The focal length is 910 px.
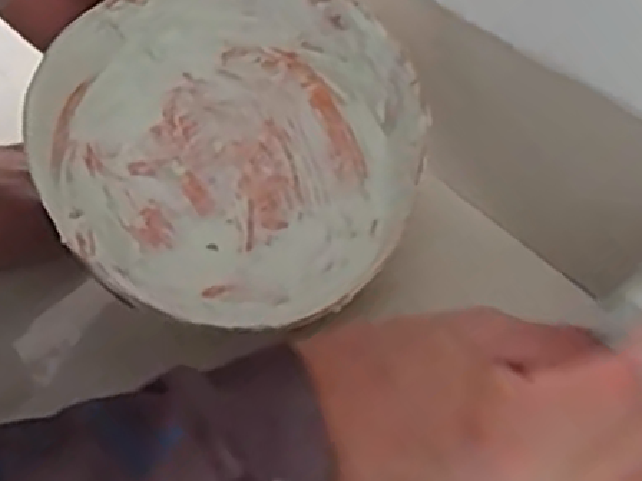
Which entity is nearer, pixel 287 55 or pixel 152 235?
pixel 152 235

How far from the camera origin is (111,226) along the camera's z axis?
0.41 m

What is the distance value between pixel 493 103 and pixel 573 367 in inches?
7.05

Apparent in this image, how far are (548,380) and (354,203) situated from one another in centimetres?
19.8

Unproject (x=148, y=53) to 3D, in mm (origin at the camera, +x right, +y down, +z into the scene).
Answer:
(-87, -94, 459)

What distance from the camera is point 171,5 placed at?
0.46 meters

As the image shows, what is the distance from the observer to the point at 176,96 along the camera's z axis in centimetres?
46.0

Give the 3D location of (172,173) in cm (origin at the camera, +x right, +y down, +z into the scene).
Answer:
(-7.1, -3.2, 43.5)

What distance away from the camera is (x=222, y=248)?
16.63 inches

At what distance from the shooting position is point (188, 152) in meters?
0.44

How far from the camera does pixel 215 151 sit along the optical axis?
1.464ft

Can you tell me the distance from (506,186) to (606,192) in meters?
0.07

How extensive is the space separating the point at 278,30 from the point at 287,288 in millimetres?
139

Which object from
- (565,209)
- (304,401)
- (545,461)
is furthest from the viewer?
(565,209)

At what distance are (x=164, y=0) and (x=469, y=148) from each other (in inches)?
6.62

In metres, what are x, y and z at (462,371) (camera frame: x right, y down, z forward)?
(0.043, 0.040, 0.274)

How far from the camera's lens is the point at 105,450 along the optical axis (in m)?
0.27

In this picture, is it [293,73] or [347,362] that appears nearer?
[347,362]

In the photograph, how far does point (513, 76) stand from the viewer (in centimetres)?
39.0

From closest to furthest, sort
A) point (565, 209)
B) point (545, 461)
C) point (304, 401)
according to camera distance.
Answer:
point (545, 461), point (304, 401), point (565, 209)

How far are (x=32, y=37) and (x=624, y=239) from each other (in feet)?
0.99

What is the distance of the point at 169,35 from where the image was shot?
46.0cm

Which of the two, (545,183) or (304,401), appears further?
(545,183)
